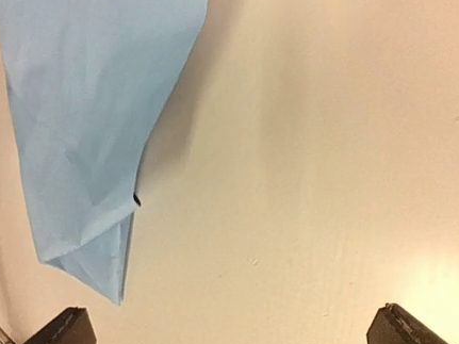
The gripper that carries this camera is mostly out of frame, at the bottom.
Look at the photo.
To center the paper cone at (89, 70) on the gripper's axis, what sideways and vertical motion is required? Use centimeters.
9.5 cm to the left and 3.0 cm up in the tool frame.
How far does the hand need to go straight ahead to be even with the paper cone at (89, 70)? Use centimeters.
16.5 cm or so.
